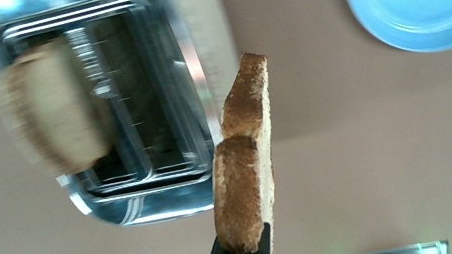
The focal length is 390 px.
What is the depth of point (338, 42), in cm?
47.0
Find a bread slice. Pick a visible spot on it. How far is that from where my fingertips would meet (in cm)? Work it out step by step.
Where the fingertips would meet: at (244, 244), depth: about 16.4 cm
Bread slice: at (60, 123), depth: about 28.3 cm
Ahead = object depth - fingertip depth = 28.3 - 16.4 = 11.9 cm
Right of the fingertips: about -14.3 cm
Down from the fingertips: about -4.4 cm
Straight-line distance = sqrt(ahead^2 + right^2 + down^2) = sqrt(11.9^2 + (-14.3)^2 + (-4.4)^2) = 19.1 cm
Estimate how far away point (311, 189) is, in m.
0.569
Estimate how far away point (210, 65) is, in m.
0.326
